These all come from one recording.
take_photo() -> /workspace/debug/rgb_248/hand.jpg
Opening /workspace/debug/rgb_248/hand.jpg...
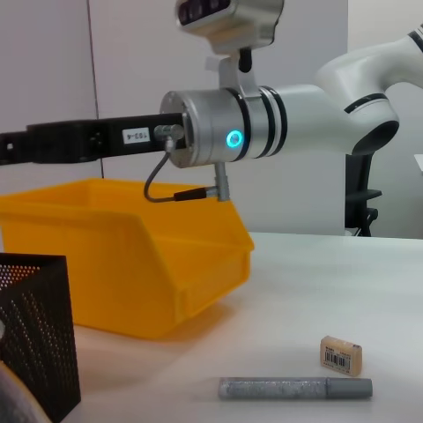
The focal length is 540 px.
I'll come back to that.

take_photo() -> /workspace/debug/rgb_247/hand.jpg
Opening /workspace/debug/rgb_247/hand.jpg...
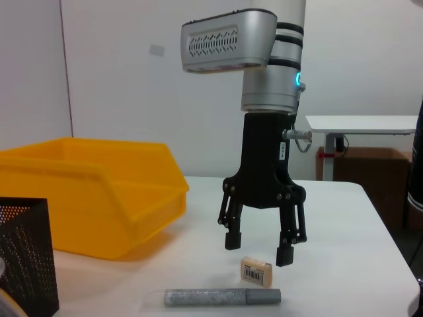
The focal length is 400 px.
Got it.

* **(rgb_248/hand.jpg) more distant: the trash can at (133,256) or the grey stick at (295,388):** trash can
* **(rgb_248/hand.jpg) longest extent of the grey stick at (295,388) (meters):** 0.110
